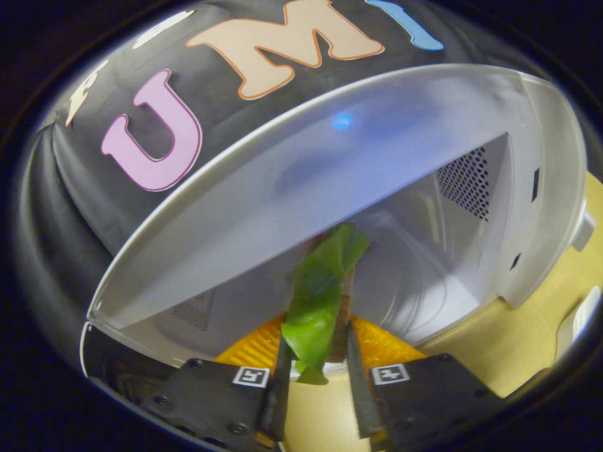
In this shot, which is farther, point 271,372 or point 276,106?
point 276,106

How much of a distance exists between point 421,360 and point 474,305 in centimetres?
14.2

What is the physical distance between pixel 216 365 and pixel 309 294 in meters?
0.073

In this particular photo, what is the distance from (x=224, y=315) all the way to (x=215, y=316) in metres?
0.015

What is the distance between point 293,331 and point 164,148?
0.466 metres

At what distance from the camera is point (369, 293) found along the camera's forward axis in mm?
218

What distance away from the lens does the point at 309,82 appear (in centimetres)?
29.5

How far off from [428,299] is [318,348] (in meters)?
0.145

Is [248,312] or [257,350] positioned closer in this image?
[257,350]

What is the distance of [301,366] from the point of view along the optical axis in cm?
9.2

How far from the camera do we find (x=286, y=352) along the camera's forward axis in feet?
0.283

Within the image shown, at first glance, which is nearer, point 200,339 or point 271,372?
point 271,372

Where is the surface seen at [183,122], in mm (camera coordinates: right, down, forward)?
(-250, -246, 313)

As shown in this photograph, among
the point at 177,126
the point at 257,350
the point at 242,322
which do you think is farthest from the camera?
the point at 177,126

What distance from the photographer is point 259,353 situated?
0.268 ft

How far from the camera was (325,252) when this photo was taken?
129 mm

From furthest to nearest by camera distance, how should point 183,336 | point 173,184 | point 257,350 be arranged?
point 173,184 > point 183,336 > point 257,350

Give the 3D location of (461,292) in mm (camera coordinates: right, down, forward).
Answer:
(163, 77, 146)

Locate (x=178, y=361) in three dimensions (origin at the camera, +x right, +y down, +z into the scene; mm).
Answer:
(-121, 143, 119)

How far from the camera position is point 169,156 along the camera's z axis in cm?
35.0

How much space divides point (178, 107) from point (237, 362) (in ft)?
1.563

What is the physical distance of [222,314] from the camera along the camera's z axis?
233 mm

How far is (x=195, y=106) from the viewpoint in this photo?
11.59 inches
